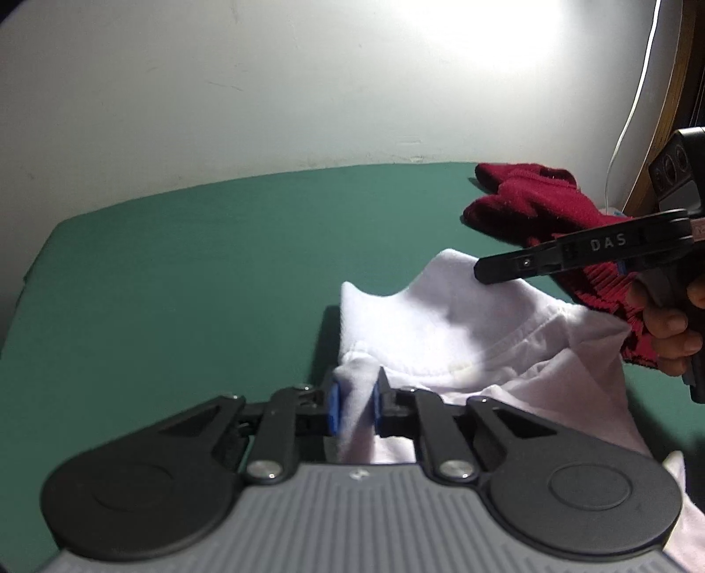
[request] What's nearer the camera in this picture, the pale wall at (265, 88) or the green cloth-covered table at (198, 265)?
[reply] the green cloth-covered table
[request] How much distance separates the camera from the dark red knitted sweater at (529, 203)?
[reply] 335mm
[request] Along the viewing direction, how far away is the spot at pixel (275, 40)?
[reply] 300mm
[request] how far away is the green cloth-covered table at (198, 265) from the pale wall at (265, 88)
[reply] 244mm
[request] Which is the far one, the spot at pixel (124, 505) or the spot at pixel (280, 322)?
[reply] the spot at pixel (280, 322)
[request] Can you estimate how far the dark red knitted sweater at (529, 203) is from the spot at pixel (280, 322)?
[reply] 300mm
